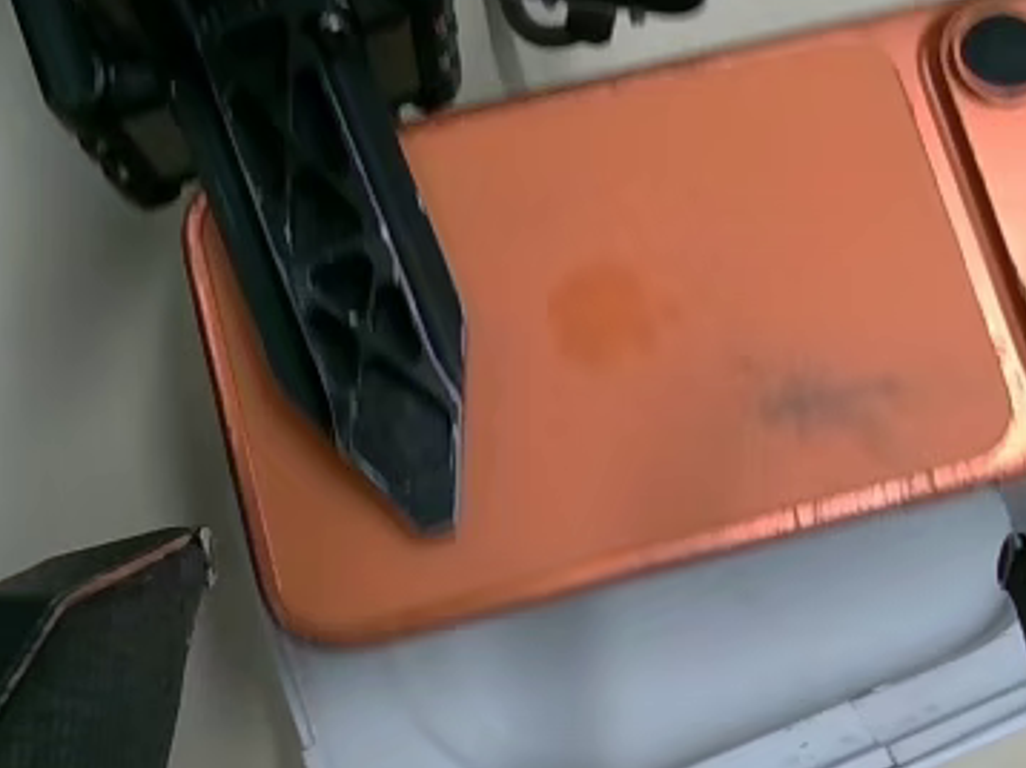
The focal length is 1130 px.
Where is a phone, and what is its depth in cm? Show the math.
Pixel: (792, 285)
Endpoints: (677, 63), (799, 532)
Size in pixels = √((799 - 677)² + (532 - 63)²) = 485 px
True size ≈ 8.1 cm
Depth = focal length · true size / size in pixels = 1130 · 8.1 / 485 = 18.9 cm
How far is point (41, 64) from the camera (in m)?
0.168
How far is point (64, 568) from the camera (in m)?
0.081
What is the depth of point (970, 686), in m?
0.220
